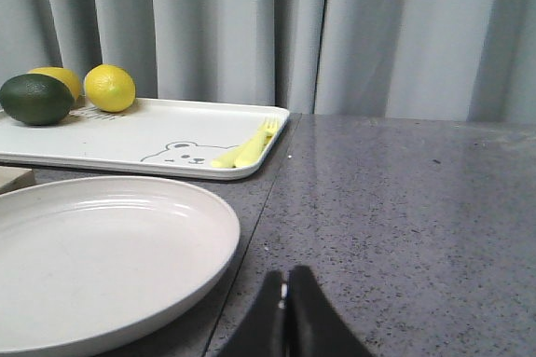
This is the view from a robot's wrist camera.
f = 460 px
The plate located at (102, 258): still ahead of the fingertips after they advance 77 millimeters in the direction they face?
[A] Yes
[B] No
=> A
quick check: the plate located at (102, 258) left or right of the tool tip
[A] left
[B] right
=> A
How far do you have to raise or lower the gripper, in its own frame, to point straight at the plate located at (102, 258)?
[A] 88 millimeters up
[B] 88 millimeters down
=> B
